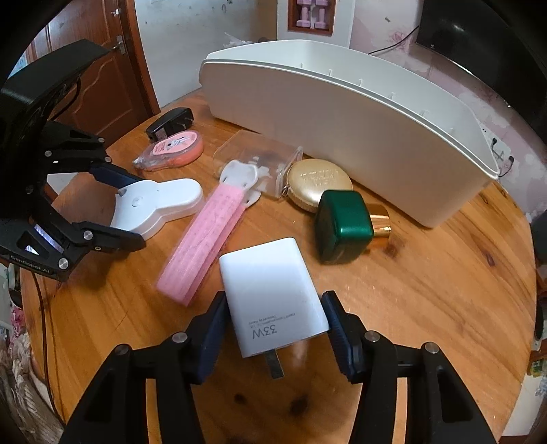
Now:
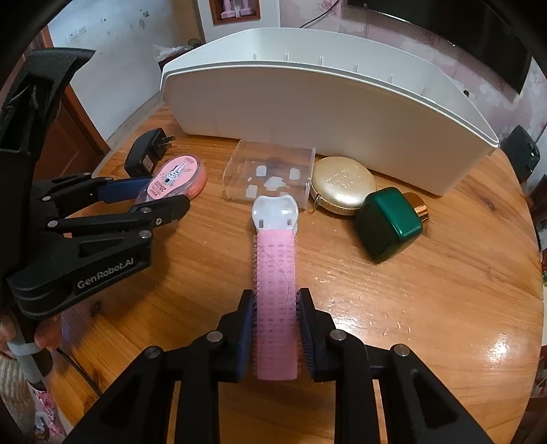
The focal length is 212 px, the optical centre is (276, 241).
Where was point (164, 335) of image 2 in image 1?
[123, 260]
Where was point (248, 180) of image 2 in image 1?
hidden
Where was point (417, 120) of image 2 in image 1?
[407, 136]
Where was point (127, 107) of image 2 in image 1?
[188, 83]
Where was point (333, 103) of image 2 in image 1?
[329, 109]
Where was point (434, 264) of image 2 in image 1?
[391, 289]
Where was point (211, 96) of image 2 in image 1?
[235, 88]
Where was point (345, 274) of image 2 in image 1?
hidden
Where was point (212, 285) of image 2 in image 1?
[173, 233]
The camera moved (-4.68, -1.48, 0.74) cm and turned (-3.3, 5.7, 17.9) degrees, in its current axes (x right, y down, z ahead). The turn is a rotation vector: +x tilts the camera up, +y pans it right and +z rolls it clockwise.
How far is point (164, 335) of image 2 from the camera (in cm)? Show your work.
In image 1: (123, 260)
Lens distortion: too large to triangulate
Estimated depth ≈ 10.8 cm
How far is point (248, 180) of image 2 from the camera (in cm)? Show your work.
In image 1: hidden, so can't triangulate
Estimated depth ≈ 15.4 cm
